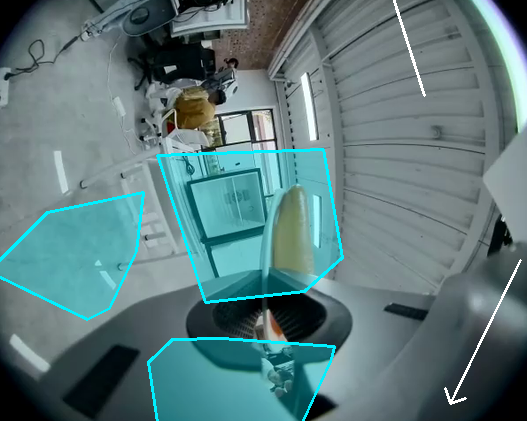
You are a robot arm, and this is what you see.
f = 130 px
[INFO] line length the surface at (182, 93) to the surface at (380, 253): 357 centimetres
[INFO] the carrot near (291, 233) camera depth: 12 centimetres
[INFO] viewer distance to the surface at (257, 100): 292 centimetres
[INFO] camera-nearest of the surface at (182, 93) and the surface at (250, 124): the surface at (182, 93)
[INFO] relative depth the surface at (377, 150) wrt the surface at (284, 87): -148 centimetres
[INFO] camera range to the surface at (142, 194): 103 centimetres
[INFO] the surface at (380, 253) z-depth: 161 centimetres
